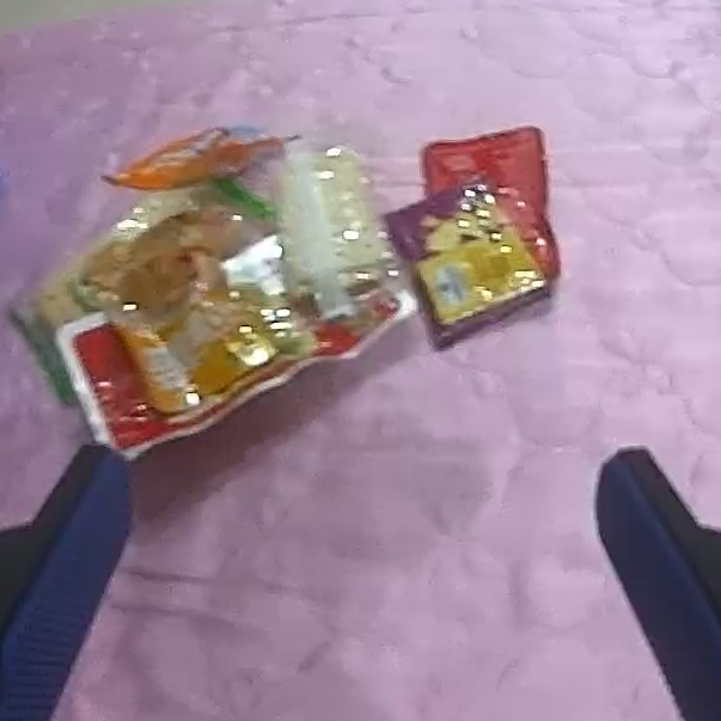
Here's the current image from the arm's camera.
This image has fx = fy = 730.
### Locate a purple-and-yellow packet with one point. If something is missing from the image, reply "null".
(481,261)

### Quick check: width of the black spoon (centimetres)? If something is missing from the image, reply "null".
null

